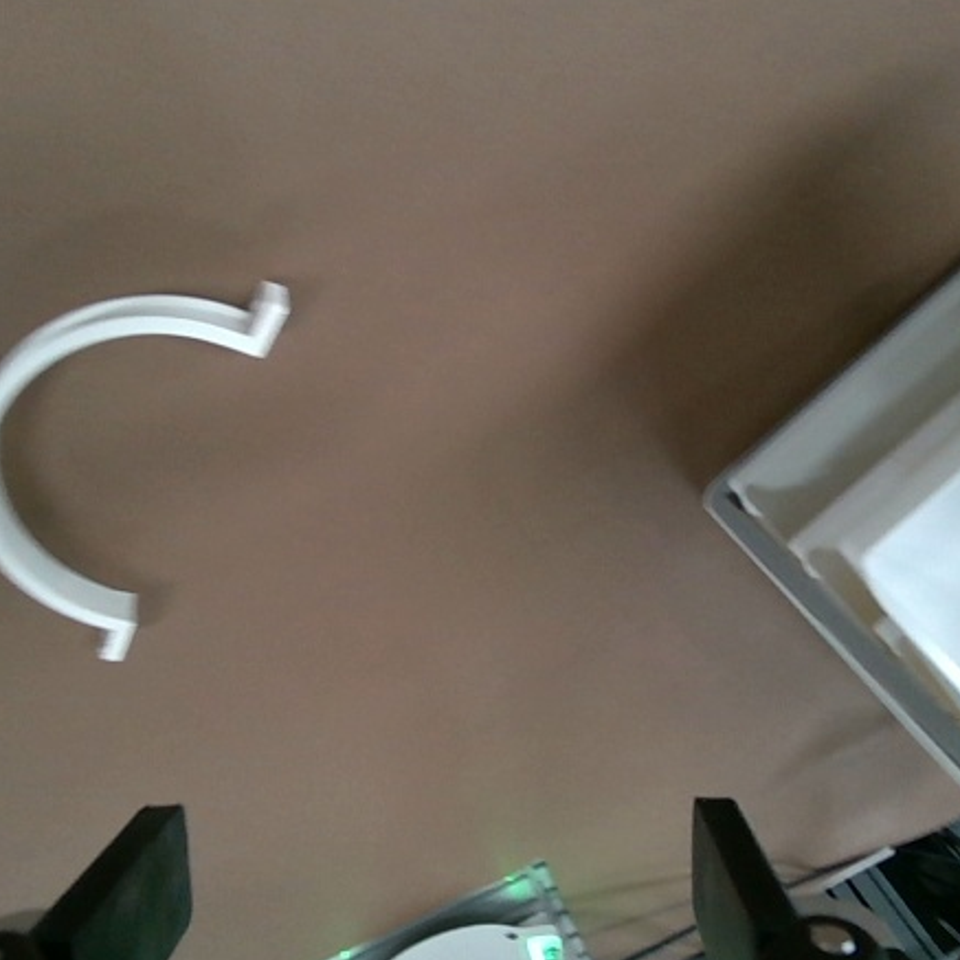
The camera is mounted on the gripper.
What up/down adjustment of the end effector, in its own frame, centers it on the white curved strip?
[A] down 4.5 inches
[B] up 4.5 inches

[B]

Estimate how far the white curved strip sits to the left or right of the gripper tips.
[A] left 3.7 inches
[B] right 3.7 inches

[A]

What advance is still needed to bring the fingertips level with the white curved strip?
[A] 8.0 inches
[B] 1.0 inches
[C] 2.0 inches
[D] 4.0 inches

[A]

